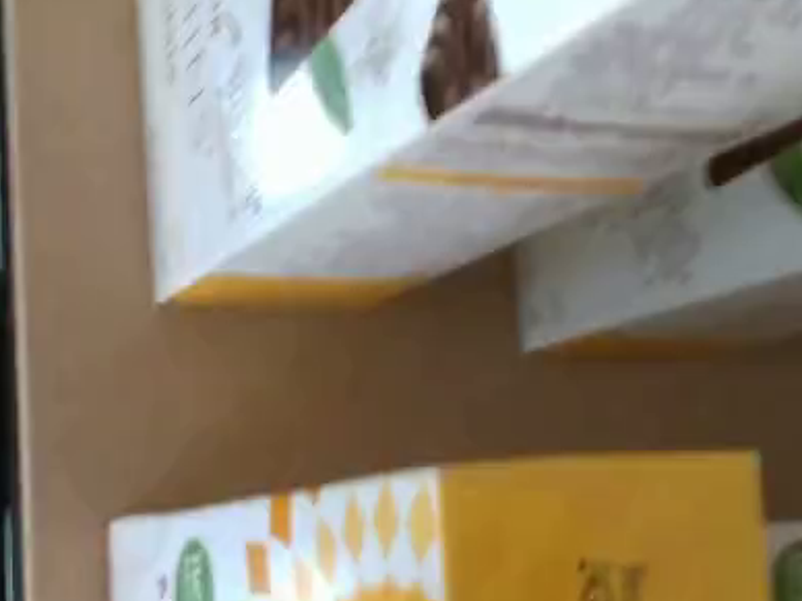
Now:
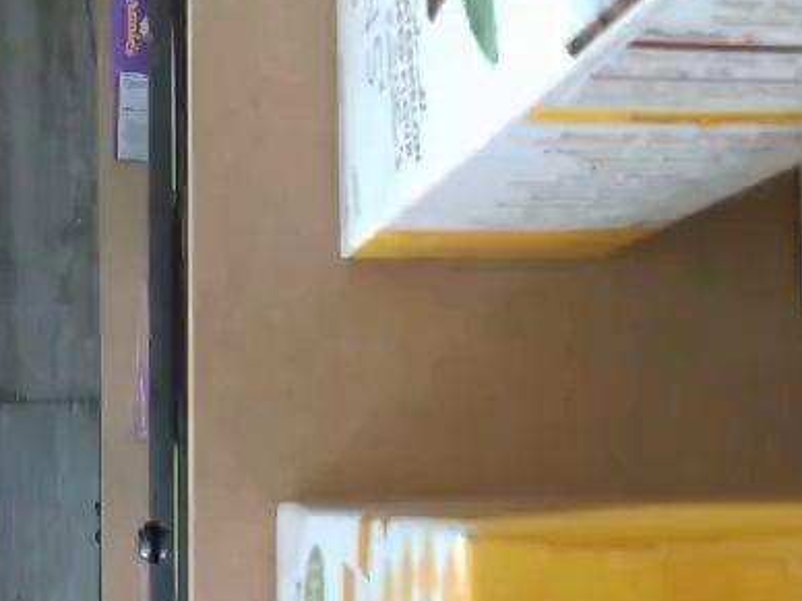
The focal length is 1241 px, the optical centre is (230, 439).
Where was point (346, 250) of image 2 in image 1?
[161, 296]
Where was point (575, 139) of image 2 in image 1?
[401, 195]
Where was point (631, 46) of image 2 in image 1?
[477, 118]
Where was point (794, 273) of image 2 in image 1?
[514, 327]
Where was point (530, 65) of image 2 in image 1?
[386, 132]
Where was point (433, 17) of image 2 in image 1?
[274, 93]
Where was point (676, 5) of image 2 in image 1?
[521, 88]
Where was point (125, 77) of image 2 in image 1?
out of view
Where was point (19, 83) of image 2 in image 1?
out of view
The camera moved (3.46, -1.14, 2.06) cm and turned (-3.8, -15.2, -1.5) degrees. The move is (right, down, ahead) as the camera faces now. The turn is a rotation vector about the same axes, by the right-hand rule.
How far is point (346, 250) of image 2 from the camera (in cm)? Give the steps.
Same point in image 1: (161, 296)
Lens distortion: small
With the camera's turn undone = (161, 296) rotated by (3.8, 15.2, 1.5) degrees = (500, 210)
Shift in x = 500 − 346 = 154 px
Pixels from centre = 500 − 230 = 270 px
Depth = (focal length × move right − pixels from centre × move ahead) ÷ shift = (1241 × 3.46 − 270 × 2.06) ÷ 154 = (4293.86 − 556.2) ÷ 154 = 3737.66 ÷ 154 = 24.3 cm
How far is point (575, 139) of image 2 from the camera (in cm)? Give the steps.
Same point in image 1: (401, 195)
Lens distortion: small
With the camera's turn undone = (401, 195) rotated by (3.8, 15.2, 1.5) degrees = (772, 95)
Shift in x = 772 − 575 = 197 px
Pixels from centre = 772 − 230 = 542 px
Depth = (focal length × move right − pixels from centre × move ahead) ÷ shift = (1241 × 3.46 − 542 × 2.06) ÷ 197 = (4293.86 − 1116.52) ÷ 197 = 3177.34 ÷ 197 = 16.1 cm
